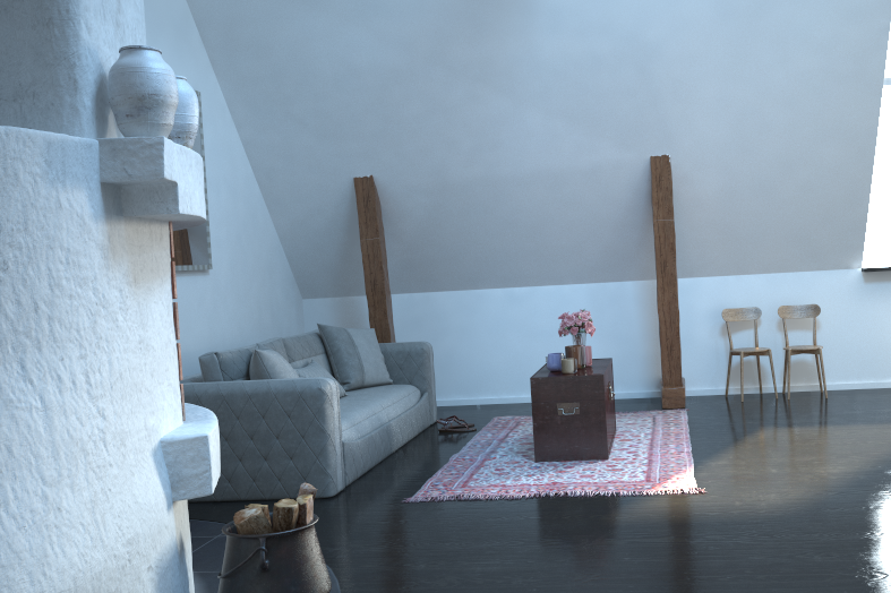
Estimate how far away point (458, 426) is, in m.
6.978
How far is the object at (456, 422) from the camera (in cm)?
718.3
